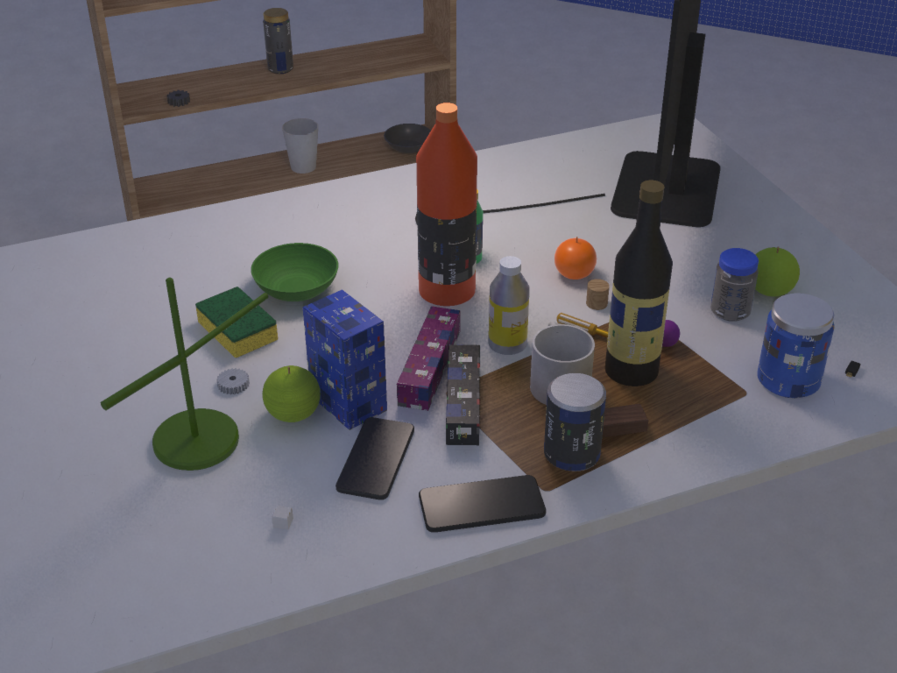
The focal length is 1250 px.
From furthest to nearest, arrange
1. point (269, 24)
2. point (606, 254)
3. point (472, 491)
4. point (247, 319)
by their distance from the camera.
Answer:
point (269, 24) > point (606, 254) > point (247, 319) > point (472, 491)

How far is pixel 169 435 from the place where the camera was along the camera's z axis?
1.653 m

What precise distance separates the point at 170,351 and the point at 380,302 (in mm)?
323

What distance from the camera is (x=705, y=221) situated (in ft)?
6.816

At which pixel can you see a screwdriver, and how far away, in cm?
(581, 323), 184.3 cm

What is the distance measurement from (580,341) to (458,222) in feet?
0.833

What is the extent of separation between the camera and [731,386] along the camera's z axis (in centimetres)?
175.4

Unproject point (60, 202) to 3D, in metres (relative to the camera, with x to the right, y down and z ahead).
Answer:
(-1.068, -0.367, 3.445)

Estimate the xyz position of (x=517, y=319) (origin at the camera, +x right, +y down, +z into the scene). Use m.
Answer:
(0.097, -0.024, 1.775)

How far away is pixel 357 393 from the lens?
65.21 inches

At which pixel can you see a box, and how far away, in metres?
[346,357], 1.608 metres

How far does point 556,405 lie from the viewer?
1560 millimetres

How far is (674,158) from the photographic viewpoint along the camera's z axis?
82.91 inches

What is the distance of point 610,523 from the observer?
61.66 inches

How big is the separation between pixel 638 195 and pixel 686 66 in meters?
0.243

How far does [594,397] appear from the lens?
156.5 centimetres

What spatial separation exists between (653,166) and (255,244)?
28.26 inches

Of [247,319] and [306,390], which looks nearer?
[306,390]

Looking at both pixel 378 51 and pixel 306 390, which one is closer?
pixel 306 390
